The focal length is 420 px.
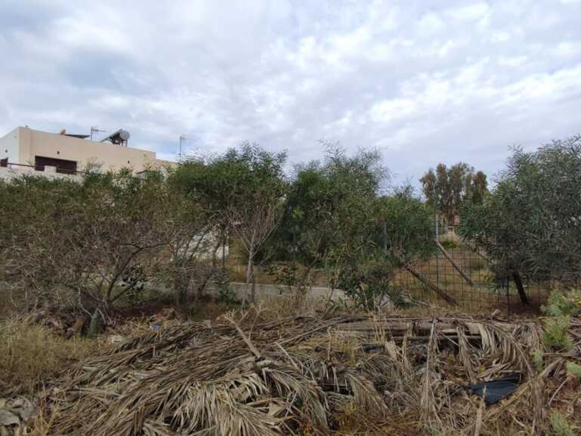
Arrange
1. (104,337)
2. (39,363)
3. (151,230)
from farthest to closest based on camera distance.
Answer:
(151,230) → (104,337) → (39,363)

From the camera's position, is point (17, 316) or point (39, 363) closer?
point (39, 363)

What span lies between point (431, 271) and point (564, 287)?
2129 mm

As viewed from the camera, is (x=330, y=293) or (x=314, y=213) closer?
(x=330, y=293)

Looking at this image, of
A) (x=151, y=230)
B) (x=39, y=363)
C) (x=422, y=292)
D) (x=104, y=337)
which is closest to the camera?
(x=39, y=363)

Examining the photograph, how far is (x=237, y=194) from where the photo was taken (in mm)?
7477

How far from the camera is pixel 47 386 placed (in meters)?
3.82

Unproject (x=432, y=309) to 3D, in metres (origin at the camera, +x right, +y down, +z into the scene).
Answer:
(1.93, 1.24, 5.56)

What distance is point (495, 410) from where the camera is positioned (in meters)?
2.87

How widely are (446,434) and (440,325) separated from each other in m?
1.54

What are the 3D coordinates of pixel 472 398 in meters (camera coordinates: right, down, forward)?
(1.41, 1.40, 3.15)

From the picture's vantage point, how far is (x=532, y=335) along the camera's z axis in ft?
11.9

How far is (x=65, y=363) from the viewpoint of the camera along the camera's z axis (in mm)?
4150

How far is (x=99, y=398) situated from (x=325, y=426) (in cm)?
179

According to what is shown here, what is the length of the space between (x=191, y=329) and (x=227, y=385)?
146cm

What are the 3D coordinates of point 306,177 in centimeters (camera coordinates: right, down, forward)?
(31, -75, 787)

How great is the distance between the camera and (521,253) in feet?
19.8

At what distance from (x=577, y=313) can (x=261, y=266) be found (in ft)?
16.4

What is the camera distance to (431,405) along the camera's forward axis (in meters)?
3.03

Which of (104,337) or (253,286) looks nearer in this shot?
(104,337)

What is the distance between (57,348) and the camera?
429 centimetres

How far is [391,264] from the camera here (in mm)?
6524

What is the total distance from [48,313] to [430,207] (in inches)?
249
